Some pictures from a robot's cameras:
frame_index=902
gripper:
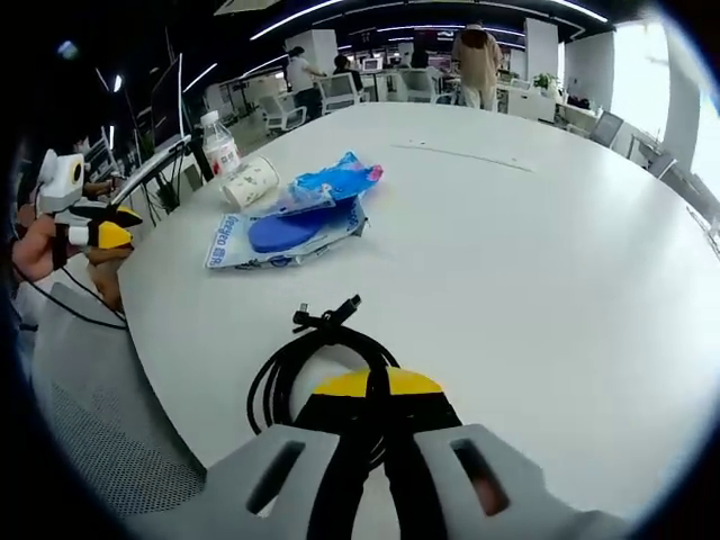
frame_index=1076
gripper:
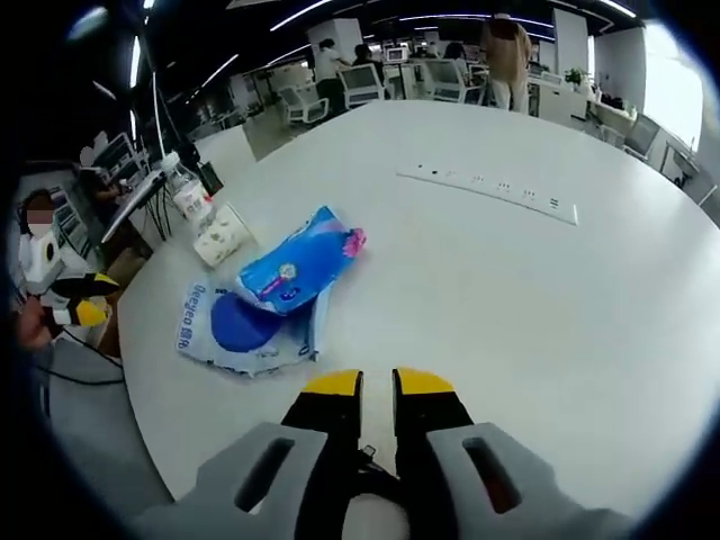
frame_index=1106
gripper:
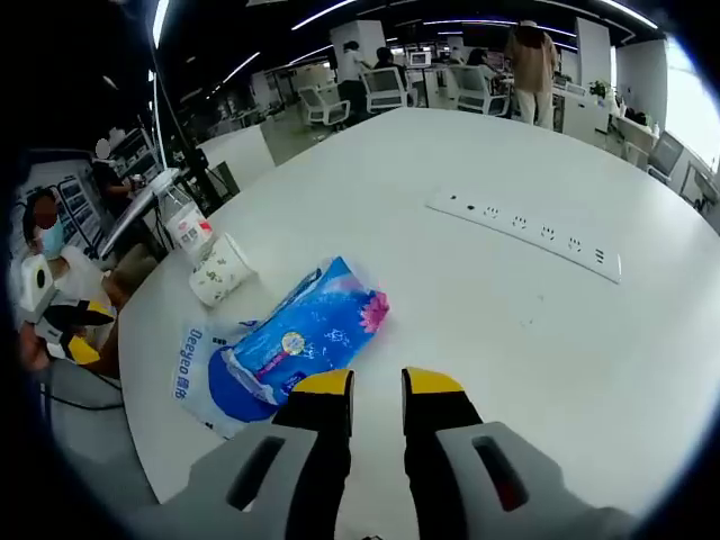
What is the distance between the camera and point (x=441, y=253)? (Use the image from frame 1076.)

It's 24.3 cm away.

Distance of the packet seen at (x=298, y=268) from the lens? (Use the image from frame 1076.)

22.8 cm or so.

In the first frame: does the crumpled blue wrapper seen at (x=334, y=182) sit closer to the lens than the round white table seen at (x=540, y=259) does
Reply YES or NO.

NO

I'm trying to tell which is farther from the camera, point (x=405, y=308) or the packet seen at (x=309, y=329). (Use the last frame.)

Looks like point (x=405, y=308).

